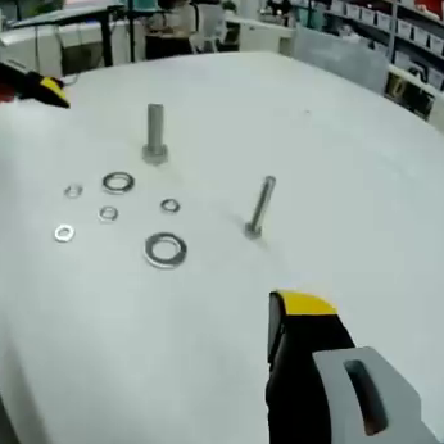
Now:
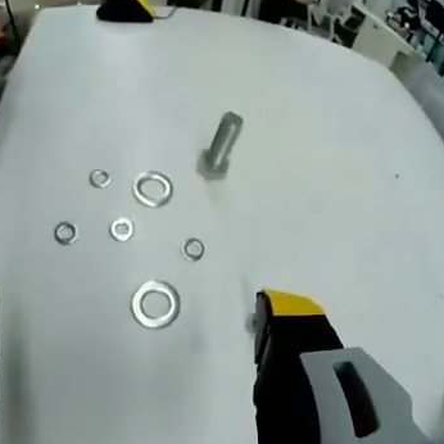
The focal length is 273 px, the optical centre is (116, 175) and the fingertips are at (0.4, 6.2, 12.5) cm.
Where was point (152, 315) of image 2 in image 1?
[165, 257]
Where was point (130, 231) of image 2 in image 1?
[113, 213]
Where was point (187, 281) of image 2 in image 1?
[178, 226]
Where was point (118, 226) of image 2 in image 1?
[103, 213]
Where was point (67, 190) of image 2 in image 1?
[50, 206]
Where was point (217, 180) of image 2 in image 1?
[164, 162]
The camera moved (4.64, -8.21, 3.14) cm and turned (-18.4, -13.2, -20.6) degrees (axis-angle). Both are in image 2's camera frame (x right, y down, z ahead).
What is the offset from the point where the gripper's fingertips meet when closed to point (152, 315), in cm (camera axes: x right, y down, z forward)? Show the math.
Match in image 1: (165, 257)
Lens distortion: too large to triangulate
Depth by eye: about 17.7 cm
Right of the camera: about 2.6 cm
Down from the camera: about 10.1 cm
Offset = (right, down, depth) - fingertips = (2.6, 10.1, 17.7) - (0.4, 6.2, 12.5) = (2.2, 3.9, 5.2) cm
Is that point where the fingertips would close? no
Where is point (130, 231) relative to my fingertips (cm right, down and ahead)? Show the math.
Match in image 1: (113, 213)
Lens distortion: small
Without the rotation = (113, 213) rotated by (18.4, 13.2, 20.6) degrees = (179, 134)
Disparity in y = 134 - 231 = -97 px
Pixels from centre = 134 - 175 = -41 px
Depth = (focal length * move down - pixels from centre * move ahead) / disparity = (273 * (-8.21) - (-41) * 3.14) / (-97) = (-2241.33 - (-128.74)) / (-97) = -2112.59 / (-97) = 21.8 cm
Right of the camera = (x - centre x) * depth / focal length = (130 - 116) * 21.8 / 273 = 1.1 cm
Down from the camera = (y - centre y) * depth / focal length = (231 - 175) * 21.8 / 273 = 4.5 cm
Offset = (right, down, depth) - fingertips = (1.1, 4.5, 21.8) - (0.4, 6.2, 12.5) = (0.7, -1.7, 9.3) cm
Is that point where the fingertips would close? no
